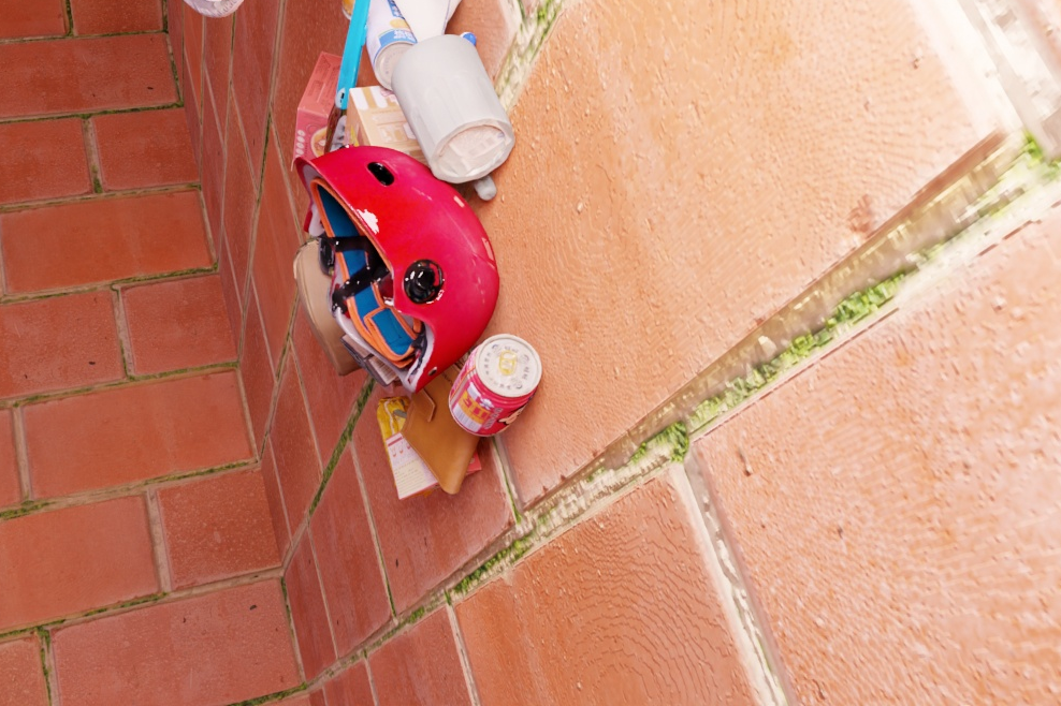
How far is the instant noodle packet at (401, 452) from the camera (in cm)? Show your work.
Endpoints: (382, 398), (418, 494)
Physical size: about 12.9 cm
Size in the image = sqrt((418 - 382)^2 + (494 - 398)^2) = 103 px
Focal length: about 990 px
Depth = focal length * physical size / size in the image = 990 * 12.9 / 103 = 124.0 cm
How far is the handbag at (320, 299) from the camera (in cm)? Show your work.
Endpoints: (301, 245), (344, 375)
Physical size: about 18.6 cm
Size in the image = sqrt((344 - 301)^2 + (375 - 245)^2) = 137 px
Depth = focal length * physical size / size in the image = 990 * 18.6 / 137 = 134.4 cm
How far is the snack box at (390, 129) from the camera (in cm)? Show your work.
Endpoints: (343, 143), (419, 143)
Physical size: about 7.7 cm
Size in the image = 419 - 343 = 76 px
Depth = focal length * physical size / size in the image = 990 * 7.7 / 76 = 100.3 cm
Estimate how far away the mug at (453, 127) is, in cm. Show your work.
Endpoints: (419, 41), (492, 197)
Physical size: about 15.4 cm
Size in the image = sqrt((492 - 419)^2 + (197 - 41)^2) = 172 px
Depth = focal length * physical size / size in the image = 990 * 15.4 / 172 = 88.6 cm
